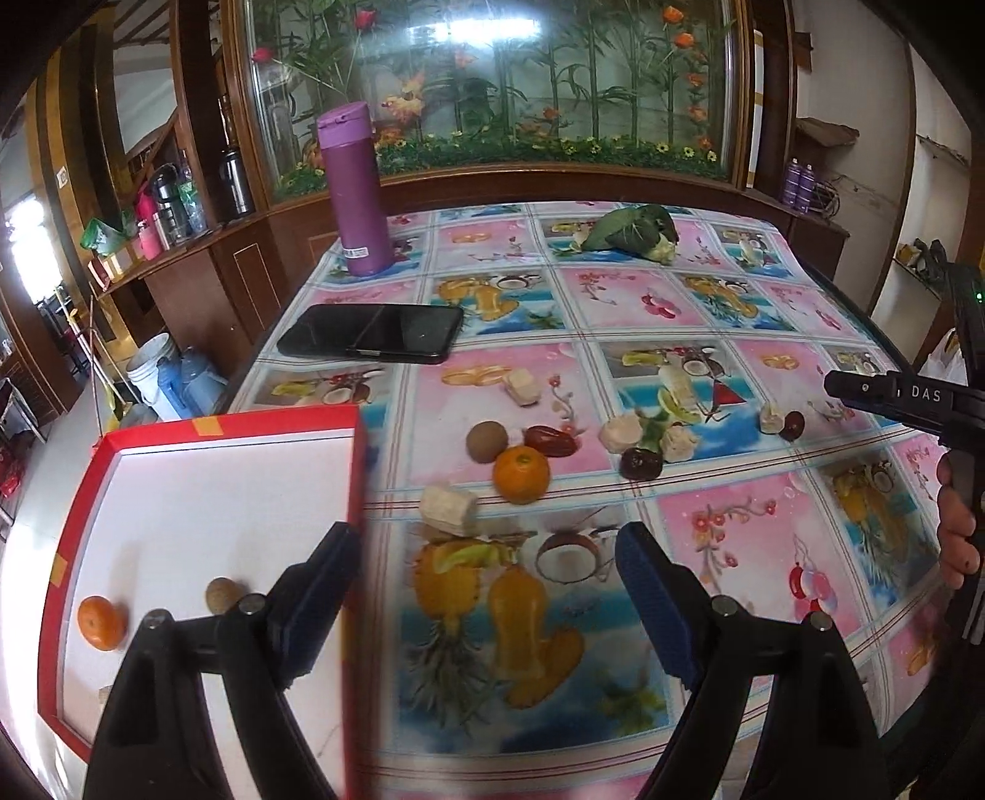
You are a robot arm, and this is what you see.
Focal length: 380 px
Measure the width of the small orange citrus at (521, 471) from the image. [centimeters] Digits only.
3.0
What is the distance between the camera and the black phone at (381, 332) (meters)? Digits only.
0.315
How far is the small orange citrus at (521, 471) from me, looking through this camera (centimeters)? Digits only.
19.4
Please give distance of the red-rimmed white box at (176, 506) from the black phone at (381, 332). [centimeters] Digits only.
22.2
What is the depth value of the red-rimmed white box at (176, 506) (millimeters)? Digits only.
194
